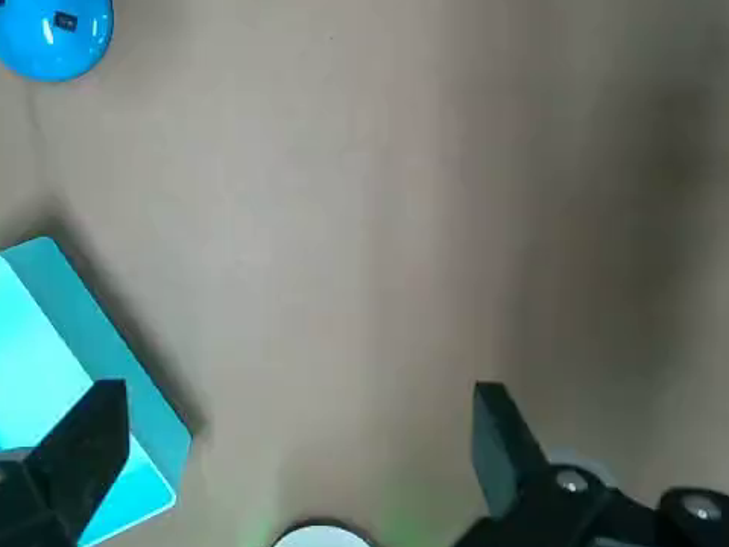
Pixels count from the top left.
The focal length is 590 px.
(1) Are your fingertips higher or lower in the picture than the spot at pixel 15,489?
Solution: higher
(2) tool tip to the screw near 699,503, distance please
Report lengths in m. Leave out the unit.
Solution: 0.093
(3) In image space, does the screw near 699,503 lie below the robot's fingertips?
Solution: yes
